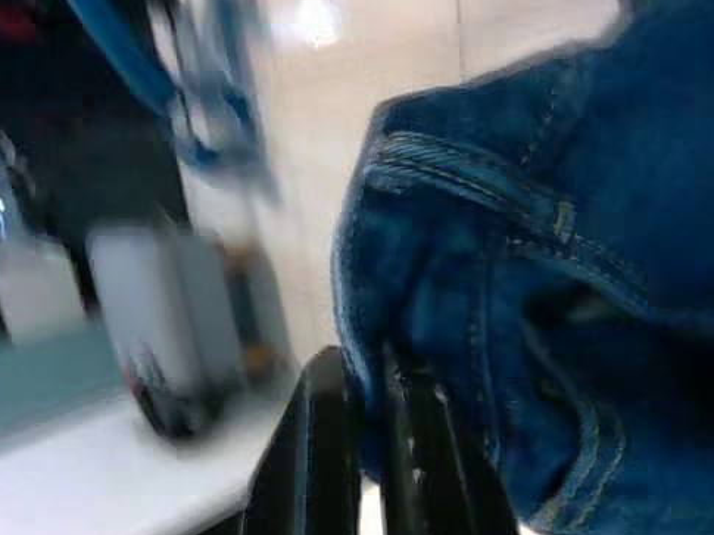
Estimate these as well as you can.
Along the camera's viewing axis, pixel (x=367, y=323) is 107 millimetres out.
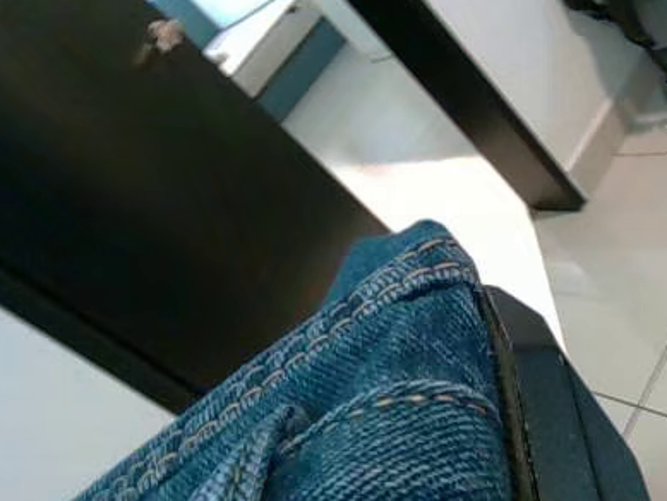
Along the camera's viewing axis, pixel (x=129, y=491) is 105 millimetres out.
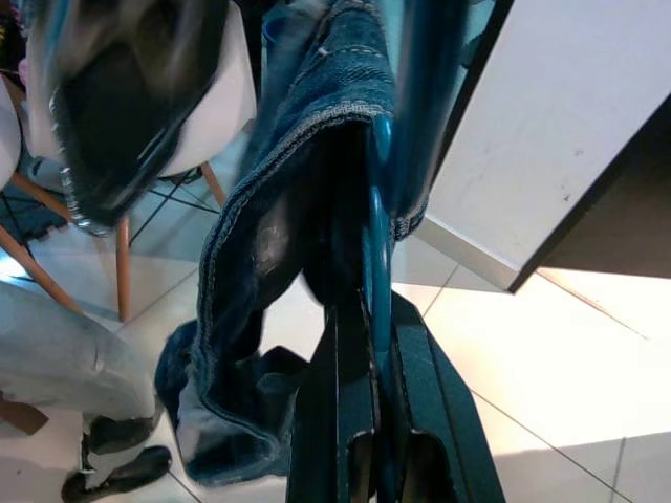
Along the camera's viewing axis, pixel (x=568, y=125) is 880 millimetres out.
